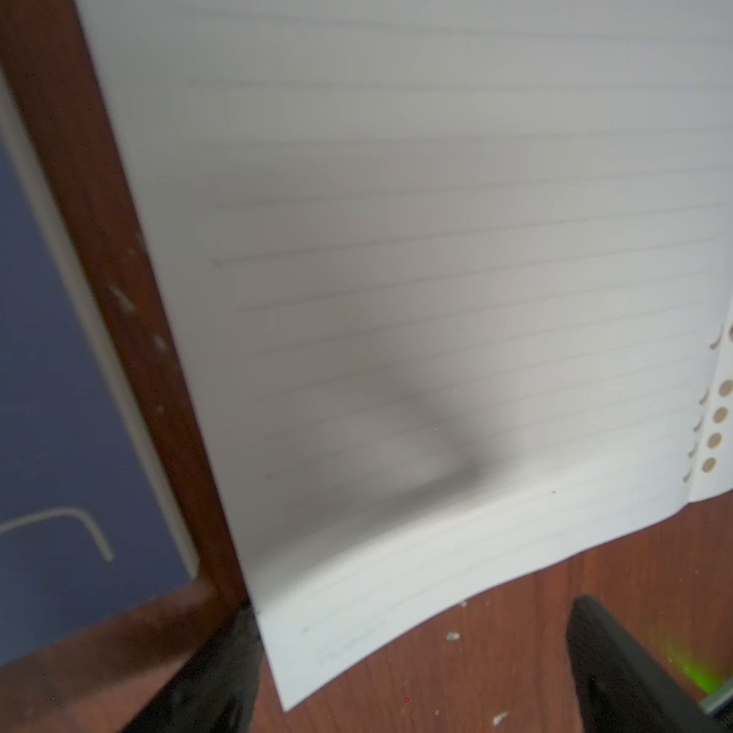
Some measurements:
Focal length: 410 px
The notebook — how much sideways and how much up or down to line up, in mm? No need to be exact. 26 to the right, then 60 up
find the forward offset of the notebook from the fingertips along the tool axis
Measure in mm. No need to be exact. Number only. 33
